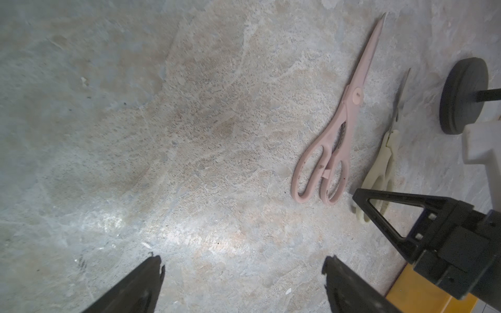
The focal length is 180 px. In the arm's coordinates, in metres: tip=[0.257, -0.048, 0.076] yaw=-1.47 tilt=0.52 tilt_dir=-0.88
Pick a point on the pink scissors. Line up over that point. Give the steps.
Pink scissors: at (356, 95)
Where the gripper would land: (212, 212)
Error right in the image ≈ 0.157 m
Error up in the image ≈ 0.099 m
Image right, in the arm's axes = (cos(yaw), sin(yaw)) = (cos(-1.47), sin(-1.47)) = (0.101, -0.995)
Image up, in the arm's axes = (-sin(yaw), cos(yaw)) = (0.995, 0.101)
Move = error right × image right + error up × image up = 0.157 × (0.101, -0.995) + 0.099 × (0.995, 0.101) = (0.114, -0.146) m
Goal = tip + move = (0.257, -0.048) + (0.114, -0.146) = (0.371, -0.194) m
Length of the move = √(0.114² + (-0.146)²) = 0.185 m
Lined up to begin with (within 0.02 m)? 0.185 ≥ 0.02, so no
